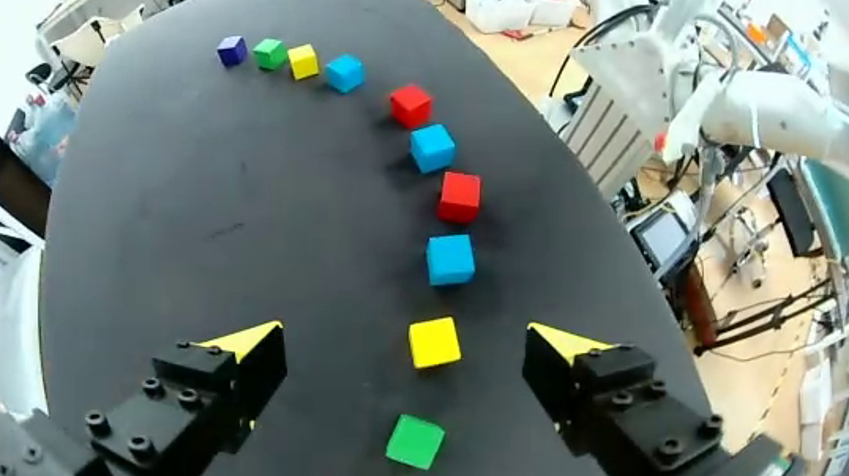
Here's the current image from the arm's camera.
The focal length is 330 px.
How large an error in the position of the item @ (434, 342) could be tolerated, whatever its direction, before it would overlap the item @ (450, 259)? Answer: 3.1 centimetres
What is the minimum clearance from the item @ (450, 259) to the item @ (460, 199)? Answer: 2.5 centimetres
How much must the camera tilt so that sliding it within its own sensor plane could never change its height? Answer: 24 degrees
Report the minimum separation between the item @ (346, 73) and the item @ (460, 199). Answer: 16.4 centimetres
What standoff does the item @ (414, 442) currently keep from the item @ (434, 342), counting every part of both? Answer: 3.4 centimetres
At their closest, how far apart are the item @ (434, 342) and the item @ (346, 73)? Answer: 26.4 centimetres
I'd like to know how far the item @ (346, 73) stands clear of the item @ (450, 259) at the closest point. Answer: 20.9 centimetres
